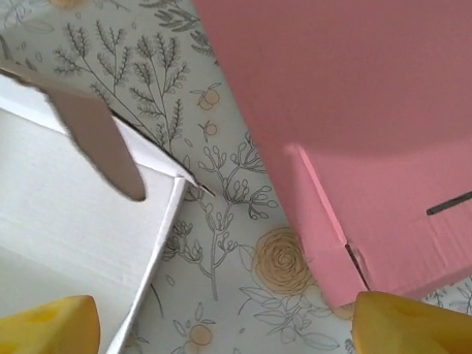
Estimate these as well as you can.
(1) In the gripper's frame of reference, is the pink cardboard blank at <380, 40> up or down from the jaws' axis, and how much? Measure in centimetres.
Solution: 3.7 centimetres up
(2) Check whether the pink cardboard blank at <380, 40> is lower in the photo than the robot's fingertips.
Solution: no
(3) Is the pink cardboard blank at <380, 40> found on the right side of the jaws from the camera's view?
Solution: yes
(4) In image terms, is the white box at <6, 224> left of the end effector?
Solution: yes
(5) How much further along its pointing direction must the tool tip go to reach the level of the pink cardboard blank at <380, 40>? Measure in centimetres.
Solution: approximately 16.3 centimetres
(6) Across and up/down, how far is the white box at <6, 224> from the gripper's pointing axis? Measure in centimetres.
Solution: 13.2 centimetres left; 6.8 centimetres down
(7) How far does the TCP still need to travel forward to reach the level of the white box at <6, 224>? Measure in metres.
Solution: approximately 0.137 metres
